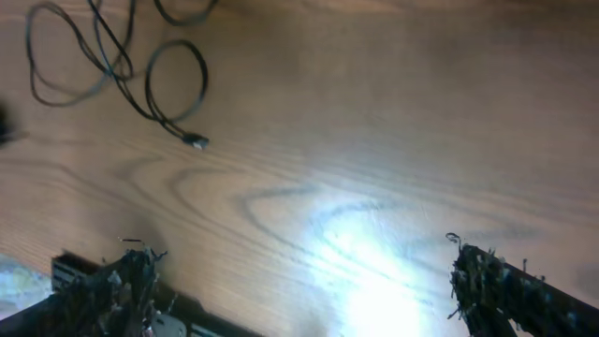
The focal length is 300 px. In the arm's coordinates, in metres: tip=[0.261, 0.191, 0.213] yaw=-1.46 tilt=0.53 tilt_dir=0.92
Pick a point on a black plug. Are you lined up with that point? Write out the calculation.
Black plug: at (194, 139)
Where the gripper would land: (386, 189)
Offset right in the picture ≈ -0.238 m
Offset up in the picture ≈ 0.049 m
Picture right, in the arm's axes = (cos(yaw), sin(yaw)) = (cos(-1.46), sin(-1.46)) = (0.111, -0.994)
Picture up, in the arm's axes = (-sin(yaw), cos(yaw)) = (0.994, 0.111)
Move = offset right * picture right + offset up * picture up = -0.238 * (0.111, -0.994) + 0.049 * (0.994, 0.111) = (0.022, 0.242) m
New position = tip + move = (0.261, 0.191) + (0.022, 0.242) = (0.283, 0.433) m
Distance to move = sqrt(0.022^2 + 0.242^2) = 0.243 m
Lined up (within 0.02 m)? 0.243 >= 0.02, so no
